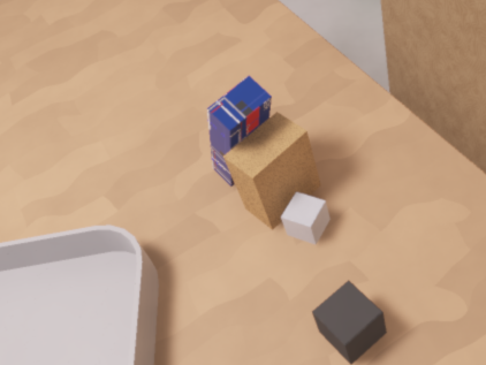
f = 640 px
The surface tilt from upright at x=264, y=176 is 1 degree.
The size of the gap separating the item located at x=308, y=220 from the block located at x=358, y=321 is 64 mm.
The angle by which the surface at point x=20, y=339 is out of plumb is 90 degrees.
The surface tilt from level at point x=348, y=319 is 0 degrees.
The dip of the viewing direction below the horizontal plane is 49 degrees.
